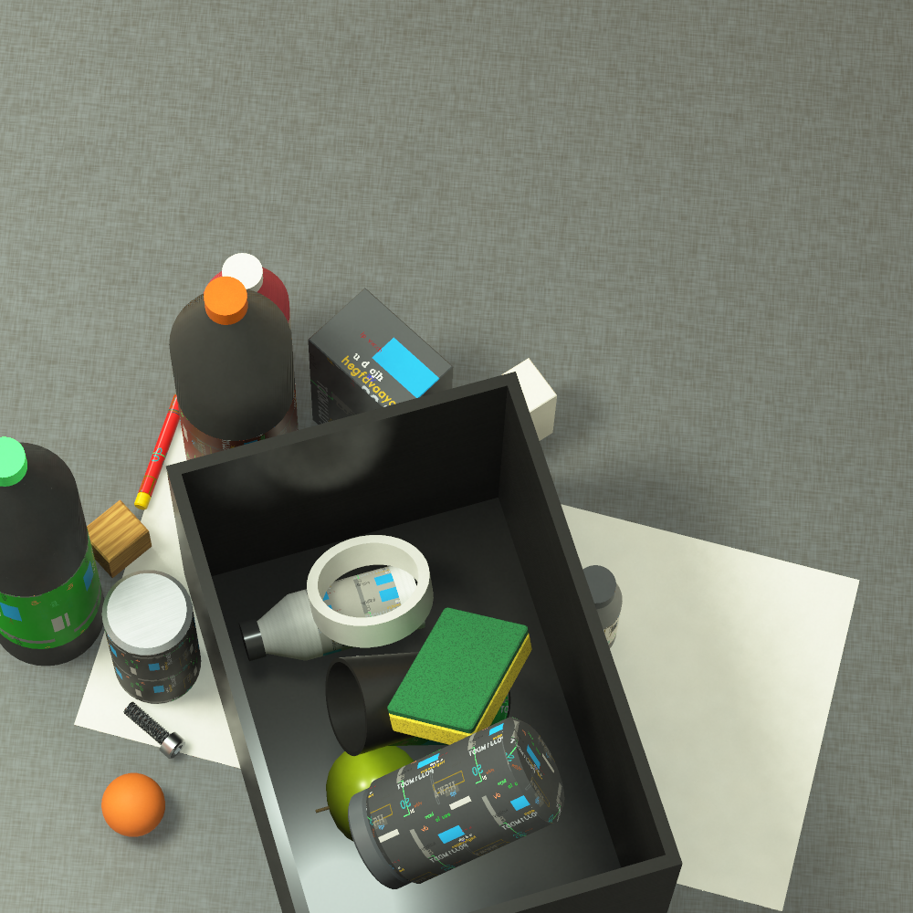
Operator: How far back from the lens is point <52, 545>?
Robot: roughly 2.25 metres
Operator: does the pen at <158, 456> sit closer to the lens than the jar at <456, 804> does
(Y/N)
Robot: N
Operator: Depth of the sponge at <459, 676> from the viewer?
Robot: roughly 2.26 metres
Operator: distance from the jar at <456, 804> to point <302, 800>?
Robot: roughly 0.27 metres
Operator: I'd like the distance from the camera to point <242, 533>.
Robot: roughly 2.42 metres
